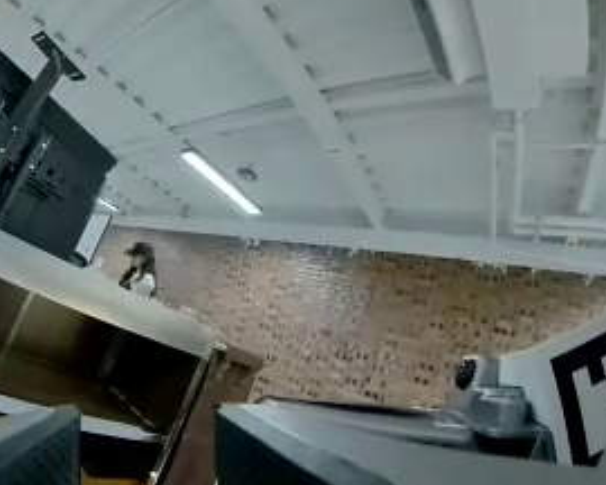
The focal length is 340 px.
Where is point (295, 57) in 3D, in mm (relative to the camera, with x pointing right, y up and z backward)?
(15, 1190, -2130)

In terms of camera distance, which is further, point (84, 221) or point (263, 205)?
point (263, 205)

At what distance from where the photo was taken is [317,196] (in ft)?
12.935

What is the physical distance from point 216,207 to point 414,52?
132.83 inches

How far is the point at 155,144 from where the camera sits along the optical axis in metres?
3.498

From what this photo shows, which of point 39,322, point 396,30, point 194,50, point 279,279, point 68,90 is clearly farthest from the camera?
point 279,279

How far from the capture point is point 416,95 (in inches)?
89.53

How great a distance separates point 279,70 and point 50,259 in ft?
6.487

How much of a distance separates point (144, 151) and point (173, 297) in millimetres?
1997

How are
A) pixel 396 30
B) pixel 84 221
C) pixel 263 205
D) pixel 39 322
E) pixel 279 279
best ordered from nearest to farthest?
pixel 39 322
pixel 84 221
pixel 396 30
pixel 279 279
pixel 263 205

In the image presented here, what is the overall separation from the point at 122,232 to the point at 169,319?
15.462 feet

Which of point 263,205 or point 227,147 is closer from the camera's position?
point 227,147

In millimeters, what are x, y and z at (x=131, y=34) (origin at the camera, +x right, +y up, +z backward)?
(-1151, 1608, -2090)

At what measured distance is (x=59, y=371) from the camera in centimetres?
76.9

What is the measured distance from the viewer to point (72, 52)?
2.242 meters

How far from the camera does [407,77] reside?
86.66 inches

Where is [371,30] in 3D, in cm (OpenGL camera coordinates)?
(47.1, 120.5, -191.8)

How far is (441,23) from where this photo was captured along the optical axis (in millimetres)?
1516

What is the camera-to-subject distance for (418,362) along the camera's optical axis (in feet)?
10.239

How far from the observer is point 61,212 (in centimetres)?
109.0

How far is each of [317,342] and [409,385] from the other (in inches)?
37.21

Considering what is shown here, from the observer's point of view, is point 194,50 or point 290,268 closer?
point 194,50

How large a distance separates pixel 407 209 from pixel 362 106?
1.492 metres
